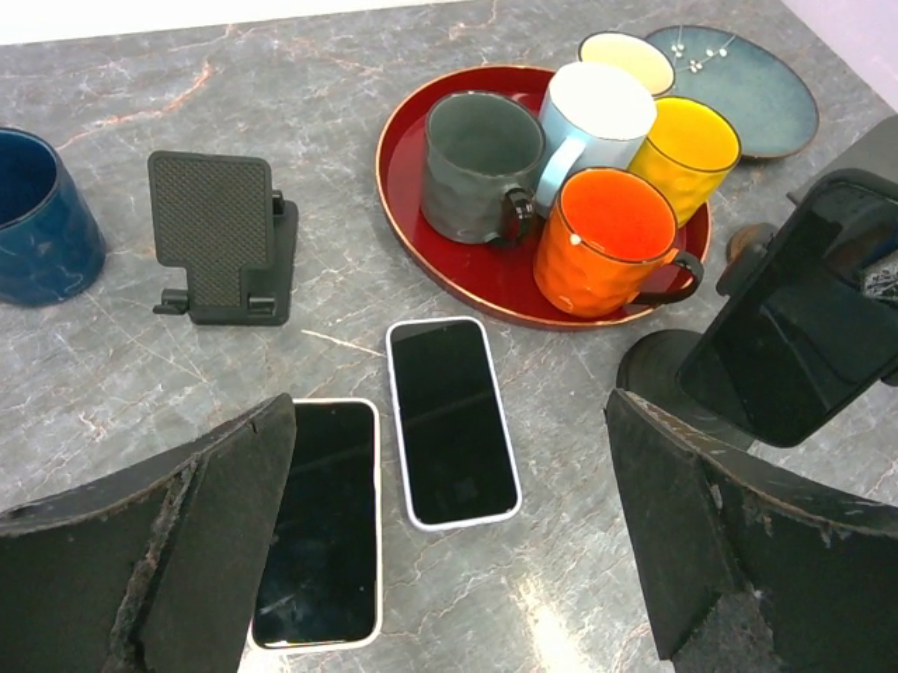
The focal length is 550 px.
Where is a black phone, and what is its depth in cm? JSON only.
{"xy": [803, 337], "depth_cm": 26.4}
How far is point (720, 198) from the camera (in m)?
0.54
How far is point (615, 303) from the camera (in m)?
0.42
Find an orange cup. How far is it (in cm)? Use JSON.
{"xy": [609, 232], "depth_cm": 38.3}
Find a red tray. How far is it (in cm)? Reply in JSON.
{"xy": [491, 279], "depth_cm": 44.6}
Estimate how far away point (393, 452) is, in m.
0.37
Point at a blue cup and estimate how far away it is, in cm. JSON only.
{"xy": [51, 239], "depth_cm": 34.2}
